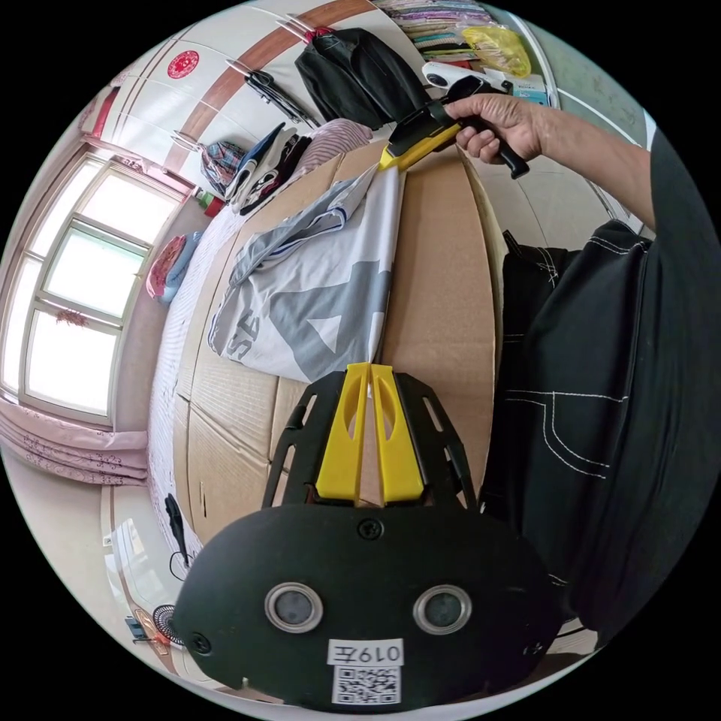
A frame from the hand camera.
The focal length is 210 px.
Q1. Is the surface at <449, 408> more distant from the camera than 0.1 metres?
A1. Yes.

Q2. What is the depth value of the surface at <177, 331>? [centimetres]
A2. 118.2

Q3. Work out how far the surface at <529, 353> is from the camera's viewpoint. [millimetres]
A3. 187

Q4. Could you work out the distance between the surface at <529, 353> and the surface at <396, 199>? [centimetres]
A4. 30.3

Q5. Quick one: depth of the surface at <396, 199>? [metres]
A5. 0.281

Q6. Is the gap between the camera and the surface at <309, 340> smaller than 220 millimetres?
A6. No.

